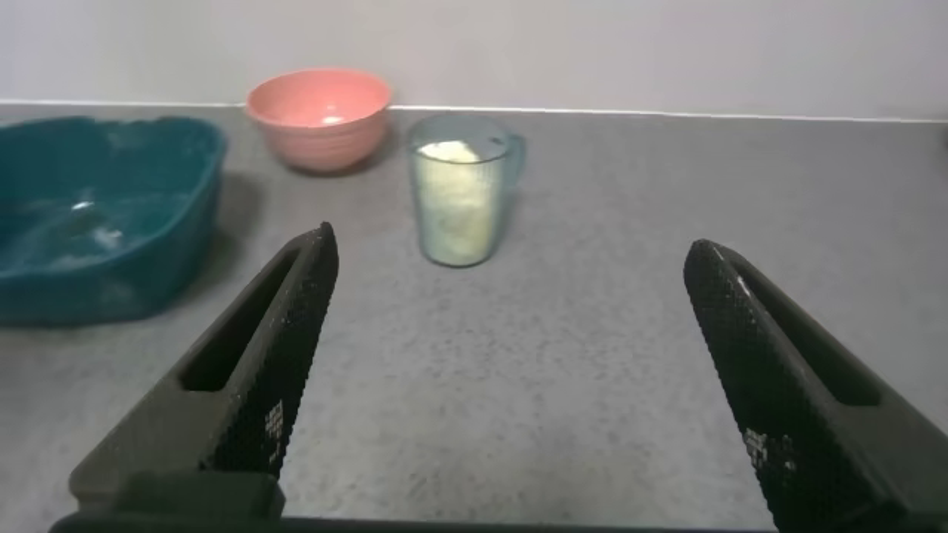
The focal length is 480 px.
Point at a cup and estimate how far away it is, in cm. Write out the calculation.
Pixel: (449, 148)
Edge pixels: (466, 116), (466, 265)
Apparent size = 265 - 116 = 149 px
True size: about 12.9 cm
Distance = focal length * true size / apparent size = 480 * 12.9 / 149 = 41.6 cm
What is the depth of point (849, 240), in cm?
47.6
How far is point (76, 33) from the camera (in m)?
0.581
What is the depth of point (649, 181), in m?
0.542
